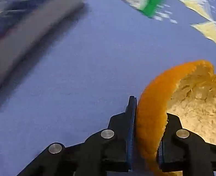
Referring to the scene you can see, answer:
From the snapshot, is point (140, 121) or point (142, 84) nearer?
point (140, 121)

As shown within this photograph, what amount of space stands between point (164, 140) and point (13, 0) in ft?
0.371

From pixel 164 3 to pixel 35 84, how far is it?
177mm

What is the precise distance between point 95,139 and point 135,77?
0.261 feet

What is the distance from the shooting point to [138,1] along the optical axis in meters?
0.167

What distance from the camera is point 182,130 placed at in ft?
0.260

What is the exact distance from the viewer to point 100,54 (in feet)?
0.471

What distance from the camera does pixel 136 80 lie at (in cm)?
14.6

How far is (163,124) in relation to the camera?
0.079m

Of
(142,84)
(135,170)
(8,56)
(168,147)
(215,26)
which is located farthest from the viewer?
(215,26)

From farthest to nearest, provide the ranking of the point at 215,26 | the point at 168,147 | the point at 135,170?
1. the point at 215,26
2. the point at 135,170
3. the point at 168,147

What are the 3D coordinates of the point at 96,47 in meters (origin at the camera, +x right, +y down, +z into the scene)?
(-0.011, -0.035, 0.145)

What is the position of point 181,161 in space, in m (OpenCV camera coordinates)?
(0.031, 0.034, 0.066)

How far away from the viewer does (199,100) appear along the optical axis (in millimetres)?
115

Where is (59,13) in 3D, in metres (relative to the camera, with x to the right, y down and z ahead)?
(-0.042, -0.057, 0.124)

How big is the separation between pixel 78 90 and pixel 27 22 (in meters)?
0.062

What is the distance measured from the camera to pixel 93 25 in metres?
0.150

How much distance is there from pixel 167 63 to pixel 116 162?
0.396 ft

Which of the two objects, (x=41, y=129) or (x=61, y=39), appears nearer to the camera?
(x=41, y=129)

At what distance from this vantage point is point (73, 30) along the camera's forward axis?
143 millimetres

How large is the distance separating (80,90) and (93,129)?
31 mm

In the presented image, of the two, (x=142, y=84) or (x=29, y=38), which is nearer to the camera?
(x=29, y=38)

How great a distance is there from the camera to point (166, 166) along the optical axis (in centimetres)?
6.8
